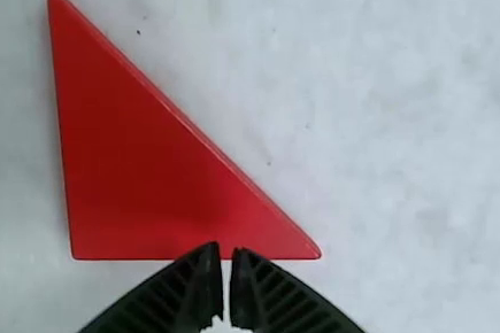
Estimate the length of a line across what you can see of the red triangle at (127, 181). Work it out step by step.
True span ≈ 4.8 cm
Edge pixels: (70, 241), (189, 119)
Span in the image = √((189 − 70)² + (241 − 119)²) = 170 px
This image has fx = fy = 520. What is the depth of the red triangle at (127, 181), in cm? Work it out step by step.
Distance from the camera = focal length × true span ÷ span in the image = 520 × 4.8 ÷ 170 = 14.7 cm
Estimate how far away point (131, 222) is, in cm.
14.2
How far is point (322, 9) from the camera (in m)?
0.131
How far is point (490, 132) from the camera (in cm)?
13.8
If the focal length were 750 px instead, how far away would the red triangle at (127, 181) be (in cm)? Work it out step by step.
Distance from the camera = focal length × true span ÷ span in the image = 750 × 4.8 ÷ 170 = 21.2 cm
